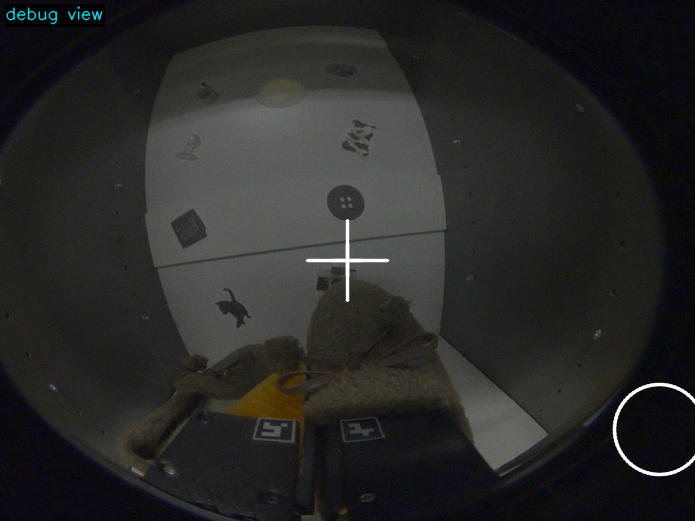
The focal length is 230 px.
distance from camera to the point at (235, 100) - 18.0 centimeters
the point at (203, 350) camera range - 22.6 centimeters
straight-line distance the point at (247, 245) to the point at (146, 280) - 11.8 centimeters
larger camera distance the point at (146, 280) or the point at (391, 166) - the point at (391, 166)
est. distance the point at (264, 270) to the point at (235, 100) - 23.3 centimeters
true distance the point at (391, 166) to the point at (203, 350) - 33.4 centimeters
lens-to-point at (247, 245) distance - 21.6 centimeters
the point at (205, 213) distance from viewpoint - 19.9 centimeters
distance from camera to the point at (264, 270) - 22.6 centimeters
